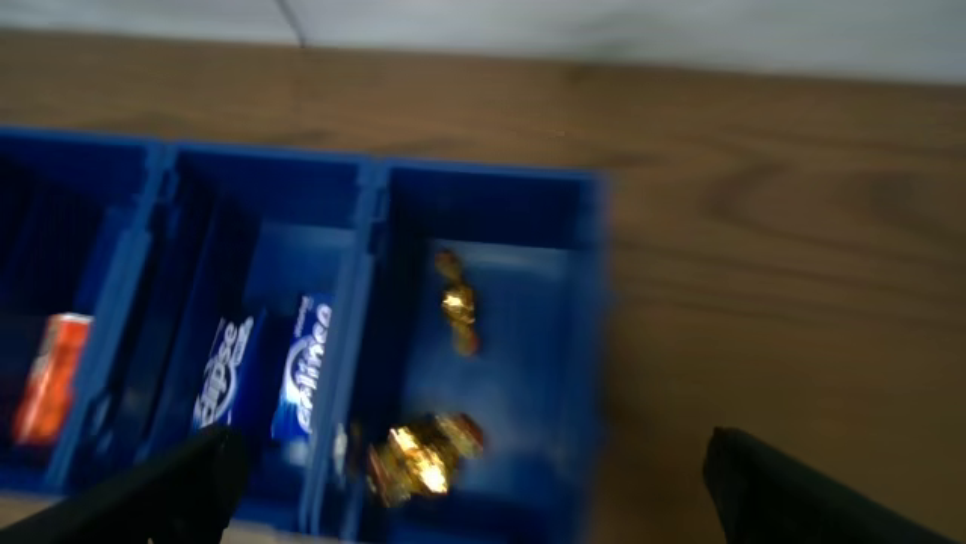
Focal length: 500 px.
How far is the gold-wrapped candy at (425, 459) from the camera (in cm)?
25.0
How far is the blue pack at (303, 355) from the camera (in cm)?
24.8
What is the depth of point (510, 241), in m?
0.284
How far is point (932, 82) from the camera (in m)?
0.309
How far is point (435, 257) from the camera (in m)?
0.287
